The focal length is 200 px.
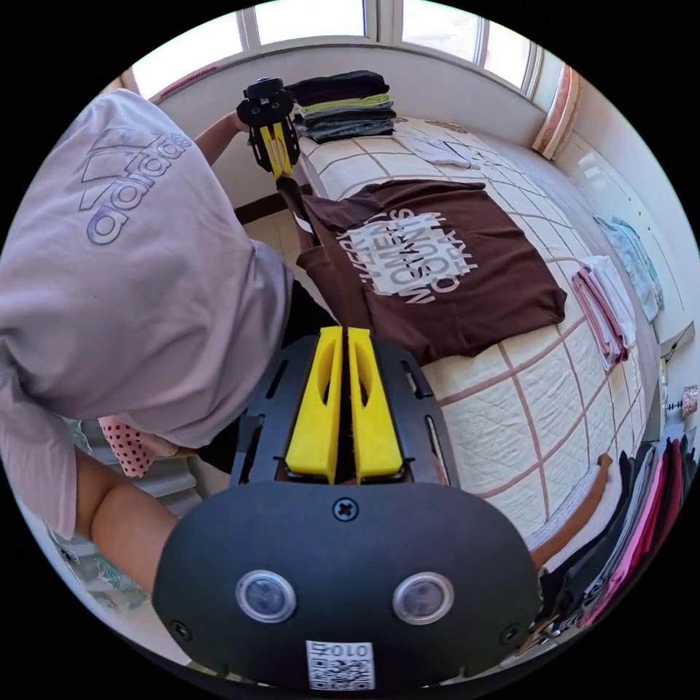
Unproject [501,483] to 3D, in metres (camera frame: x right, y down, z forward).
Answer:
(0.266, 0.222, 0.261)

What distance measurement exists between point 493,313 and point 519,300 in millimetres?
86

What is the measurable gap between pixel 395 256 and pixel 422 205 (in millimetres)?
185

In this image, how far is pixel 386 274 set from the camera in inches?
13.95

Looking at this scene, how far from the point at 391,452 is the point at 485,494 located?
0.365 m

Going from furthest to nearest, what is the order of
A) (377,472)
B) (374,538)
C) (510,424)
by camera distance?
1. (510,424)
2. (377,472)
3. (374,538)

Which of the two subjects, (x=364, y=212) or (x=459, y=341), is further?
(x=364, y=212)

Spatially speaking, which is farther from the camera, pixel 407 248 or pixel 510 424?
pixel 407 248

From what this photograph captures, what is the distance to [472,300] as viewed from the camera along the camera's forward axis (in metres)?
0.327

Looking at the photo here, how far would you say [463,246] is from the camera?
0.355 meters

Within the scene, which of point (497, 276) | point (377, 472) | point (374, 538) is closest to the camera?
point (374, 538)

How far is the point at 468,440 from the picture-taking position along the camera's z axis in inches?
11.84

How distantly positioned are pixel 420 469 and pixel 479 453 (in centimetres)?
32.7

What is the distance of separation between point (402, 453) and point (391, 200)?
20.13 inches

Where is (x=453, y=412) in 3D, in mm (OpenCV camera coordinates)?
(178, 95, 320)

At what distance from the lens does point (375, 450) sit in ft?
0.218

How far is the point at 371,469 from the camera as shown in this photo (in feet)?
0.202

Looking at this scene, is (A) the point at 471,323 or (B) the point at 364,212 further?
(B) the point at 364,212

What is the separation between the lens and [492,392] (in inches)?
11.90

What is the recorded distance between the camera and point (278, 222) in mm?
1241

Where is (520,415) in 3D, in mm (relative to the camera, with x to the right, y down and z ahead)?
(305, 105, 284)

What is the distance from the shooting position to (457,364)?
0.328m

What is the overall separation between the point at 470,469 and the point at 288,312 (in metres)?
0.429
